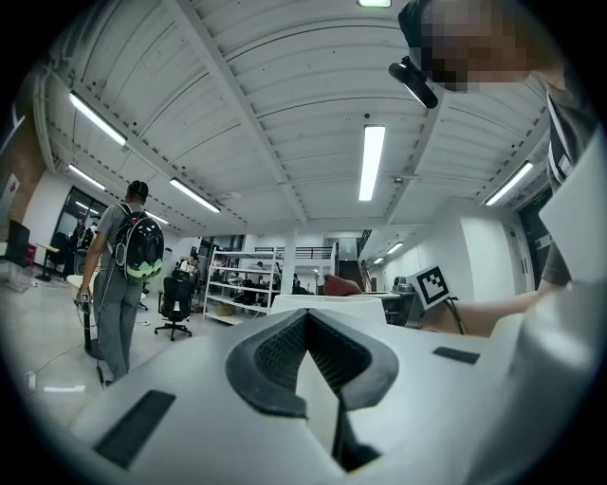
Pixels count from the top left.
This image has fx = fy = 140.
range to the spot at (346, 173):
2.127 m.
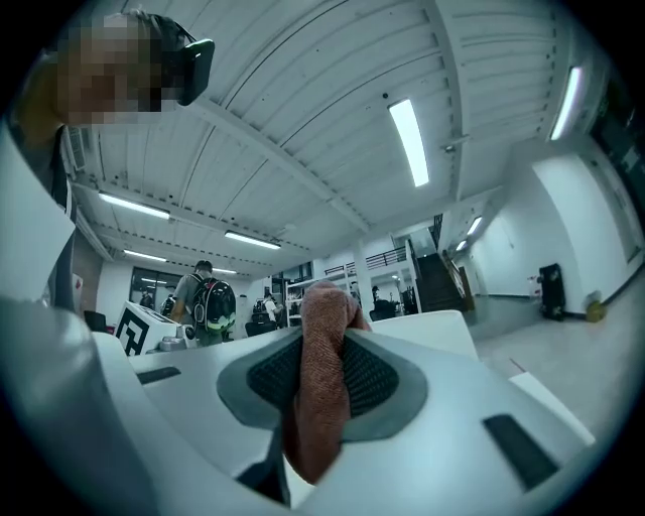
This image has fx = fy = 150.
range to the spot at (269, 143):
1.402 m.
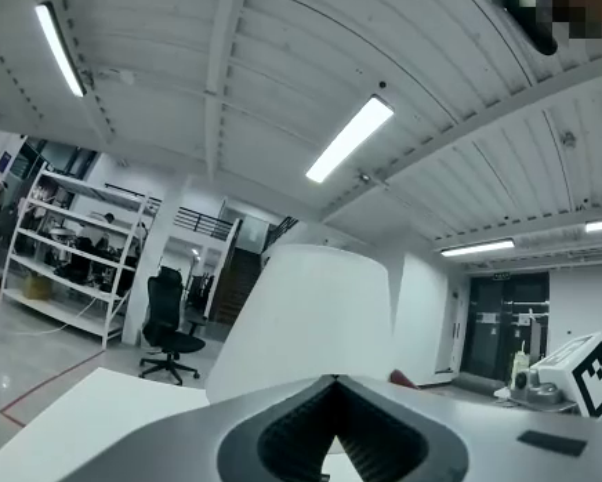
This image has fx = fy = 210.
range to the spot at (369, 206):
3.185 m.
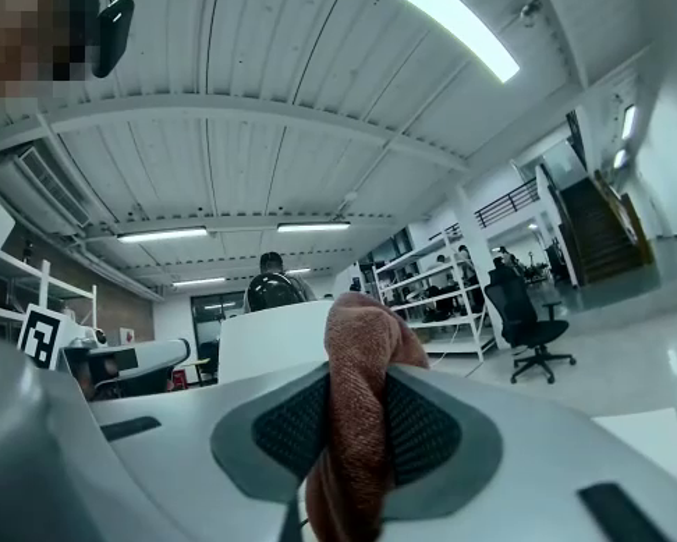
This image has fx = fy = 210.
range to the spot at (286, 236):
4.190 m.
